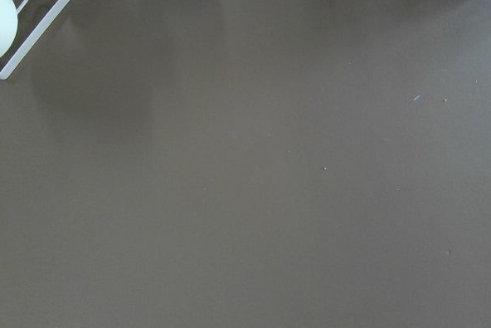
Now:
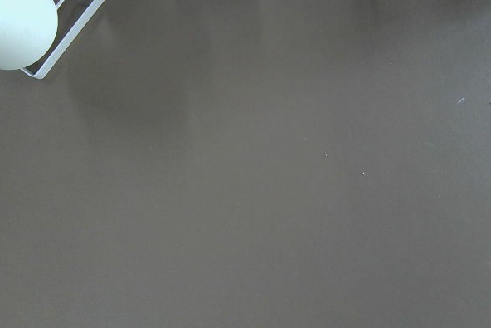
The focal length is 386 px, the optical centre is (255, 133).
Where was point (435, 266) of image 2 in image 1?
[396, 258]
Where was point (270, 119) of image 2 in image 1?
[234, 118]
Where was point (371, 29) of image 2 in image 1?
[331, 31]
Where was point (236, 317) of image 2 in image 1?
[203, 314]
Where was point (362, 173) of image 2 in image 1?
[324, 169]
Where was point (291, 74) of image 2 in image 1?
[254, 74]
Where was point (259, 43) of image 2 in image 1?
[222, 44]
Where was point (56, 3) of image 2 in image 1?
[18, 5]
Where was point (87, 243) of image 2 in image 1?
[51, 245]
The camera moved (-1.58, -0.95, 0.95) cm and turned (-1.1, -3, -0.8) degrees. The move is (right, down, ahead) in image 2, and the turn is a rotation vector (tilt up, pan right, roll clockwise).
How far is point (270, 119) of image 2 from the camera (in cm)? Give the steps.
Same point in image 1: (234, 118)
Lens distortion: small
Without the rotation = (234, 118) rotated by (1.1, 3, 0.8) degrees = (254, 110)
Shift in x = 254 − 270 = -16 px
Pixels from centre = 254 − 255 = -1 px
Depth = (focal length × move right − pixels from centre × move ahead) / shift = (386 × (-1.58) − (-1) × 0.95) / (-16) = (-609.88 − (-0.95)) / (-16) = -608.93 / (-16) = 38.1 cm
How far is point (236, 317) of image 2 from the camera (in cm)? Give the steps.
Same point in image 1: (203, 314)
Lens distortion: small
Without the rotation = (203, 314) rotated by (1.1, 3, 0.8) degrees = (221, 303)
Shift in x = 221 − 236 = -15 px
Pixels from centre = 221 − 255 = -34 px
Depth = (focal length × move right − pixels from centre × move ahead) / shift = (386 × (-1.58) − (-34) × 0.95) / (-15) = (-609.88 − (-32.3)) / (-15) = -577.58 / (-15) = 38.5 cm
